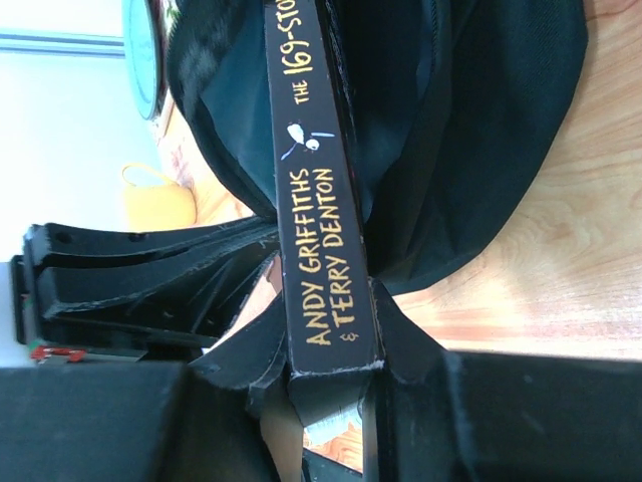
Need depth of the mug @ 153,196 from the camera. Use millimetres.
633 mm.
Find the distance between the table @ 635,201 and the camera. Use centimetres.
16.4 cm.
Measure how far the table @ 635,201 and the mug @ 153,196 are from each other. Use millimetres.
598 mm.
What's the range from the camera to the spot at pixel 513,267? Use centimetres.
21.7 cm.
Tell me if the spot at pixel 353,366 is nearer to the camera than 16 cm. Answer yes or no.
Yes.
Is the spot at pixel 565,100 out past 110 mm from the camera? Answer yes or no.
Yes.
